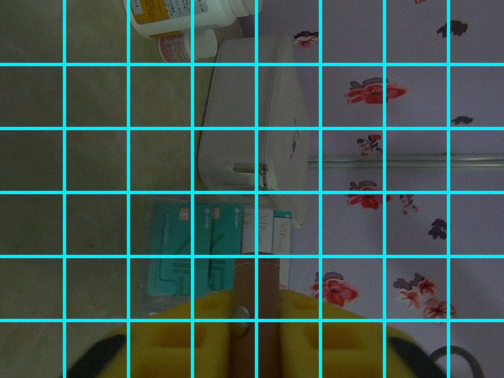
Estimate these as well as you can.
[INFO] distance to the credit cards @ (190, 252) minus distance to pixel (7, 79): 0.119m.
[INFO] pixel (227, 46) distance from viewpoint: 0.416m.
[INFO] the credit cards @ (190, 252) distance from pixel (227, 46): 0.283m.
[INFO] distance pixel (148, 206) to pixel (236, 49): 0.249m.
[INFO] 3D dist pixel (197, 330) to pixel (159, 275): 0.234m.
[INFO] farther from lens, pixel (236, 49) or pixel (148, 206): Pixel (236, 49).
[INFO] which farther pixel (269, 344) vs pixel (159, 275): Pixel (159, 275).
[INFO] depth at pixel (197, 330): 0.066m.
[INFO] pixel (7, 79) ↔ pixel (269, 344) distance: 0.195m.
